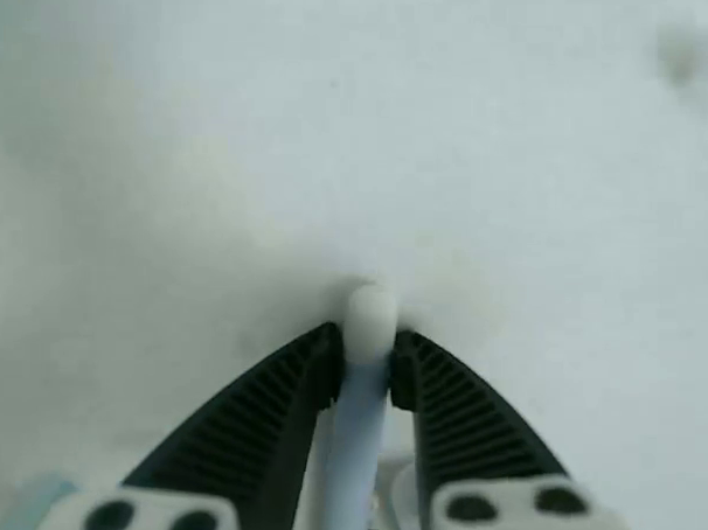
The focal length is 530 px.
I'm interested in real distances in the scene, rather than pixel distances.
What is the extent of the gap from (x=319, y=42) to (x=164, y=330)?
8.3 centimetres

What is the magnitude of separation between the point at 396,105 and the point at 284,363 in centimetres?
6.0

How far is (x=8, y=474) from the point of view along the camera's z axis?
167 mm

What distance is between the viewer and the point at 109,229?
5.11 inches

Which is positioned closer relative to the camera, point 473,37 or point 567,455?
point 473,37

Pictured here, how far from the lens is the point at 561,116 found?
0.11 meters

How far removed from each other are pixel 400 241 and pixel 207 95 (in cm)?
5.4

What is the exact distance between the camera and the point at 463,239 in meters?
0.12

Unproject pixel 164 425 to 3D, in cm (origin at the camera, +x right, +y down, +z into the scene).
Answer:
(-5.5, 4.7, 15.5)

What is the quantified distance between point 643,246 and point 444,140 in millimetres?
54

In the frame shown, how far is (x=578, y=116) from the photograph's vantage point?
11.0cm

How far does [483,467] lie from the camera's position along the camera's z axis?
8.9cm

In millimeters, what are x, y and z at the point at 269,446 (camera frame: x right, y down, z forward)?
(-15, 33, 95)

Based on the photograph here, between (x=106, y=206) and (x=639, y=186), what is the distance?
123mm

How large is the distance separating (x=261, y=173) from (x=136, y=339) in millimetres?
59

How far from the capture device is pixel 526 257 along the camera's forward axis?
126 millimetres

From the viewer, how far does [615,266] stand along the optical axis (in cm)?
12.5

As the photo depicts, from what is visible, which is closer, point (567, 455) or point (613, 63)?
point (613, 63)

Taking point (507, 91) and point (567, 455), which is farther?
point (567, 455)

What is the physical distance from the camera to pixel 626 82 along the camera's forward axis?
0.352ft

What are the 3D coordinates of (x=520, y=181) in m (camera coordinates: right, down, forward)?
(0.038, -0.019, 0.118)
